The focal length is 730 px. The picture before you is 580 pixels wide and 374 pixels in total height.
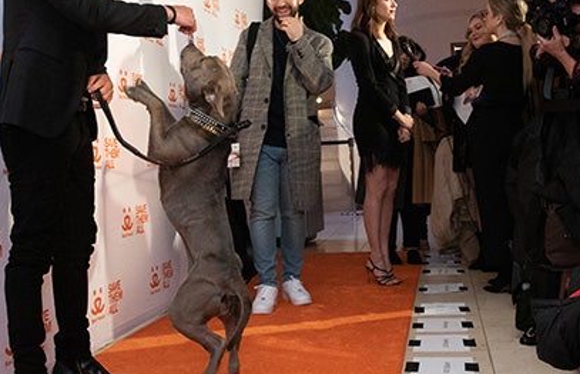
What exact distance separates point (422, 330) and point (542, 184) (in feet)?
2.98

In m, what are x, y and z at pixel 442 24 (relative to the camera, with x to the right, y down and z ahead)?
(2.20, -2.34, 10.23)

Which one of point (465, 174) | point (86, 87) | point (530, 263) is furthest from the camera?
point (465, 174)

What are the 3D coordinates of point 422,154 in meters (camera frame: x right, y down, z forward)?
(0.93, -0.22, 5.05)

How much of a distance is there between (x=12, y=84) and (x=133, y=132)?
3.98 feet

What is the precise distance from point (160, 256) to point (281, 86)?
1110 mm

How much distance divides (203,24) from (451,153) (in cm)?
182

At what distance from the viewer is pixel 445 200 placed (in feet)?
15.7

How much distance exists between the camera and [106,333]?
3.35m

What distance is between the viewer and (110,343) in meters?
3.39

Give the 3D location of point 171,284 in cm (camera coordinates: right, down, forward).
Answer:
(-65, 53, 413)

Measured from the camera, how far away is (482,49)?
12.6 ft

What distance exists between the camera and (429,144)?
504 centimetres

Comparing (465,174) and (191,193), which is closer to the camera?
(191,193)

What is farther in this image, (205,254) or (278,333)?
(278,333)

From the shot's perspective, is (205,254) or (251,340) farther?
(251,340)

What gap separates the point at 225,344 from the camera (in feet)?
8.53

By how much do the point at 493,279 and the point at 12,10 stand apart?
297 cm

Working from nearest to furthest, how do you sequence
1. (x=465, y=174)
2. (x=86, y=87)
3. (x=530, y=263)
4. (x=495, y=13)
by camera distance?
(x=86, y=87) → (x=530, y=263) → (x=495, y=13) → (x=465, y=174)

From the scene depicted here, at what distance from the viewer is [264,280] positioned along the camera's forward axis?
3.97 meters

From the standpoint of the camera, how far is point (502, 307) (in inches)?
143

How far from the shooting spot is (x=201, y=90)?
9.17 feet

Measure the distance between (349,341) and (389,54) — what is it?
175 centimetres
